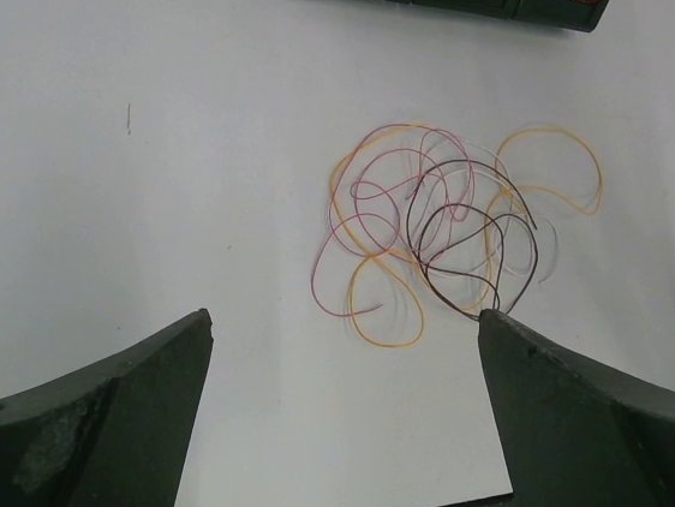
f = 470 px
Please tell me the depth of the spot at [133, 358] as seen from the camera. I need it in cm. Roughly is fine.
About 10 centimetres.
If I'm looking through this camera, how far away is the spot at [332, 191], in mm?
Maybe 411 millimetres.
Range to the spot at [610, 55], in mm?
585 millimetres from the camera.
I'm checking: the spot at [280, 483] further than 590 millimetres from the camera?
No
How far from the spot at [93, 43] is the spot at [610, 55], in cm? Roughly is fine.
Close to 58 centimetres.
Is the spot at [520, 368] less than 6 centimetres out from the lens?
No
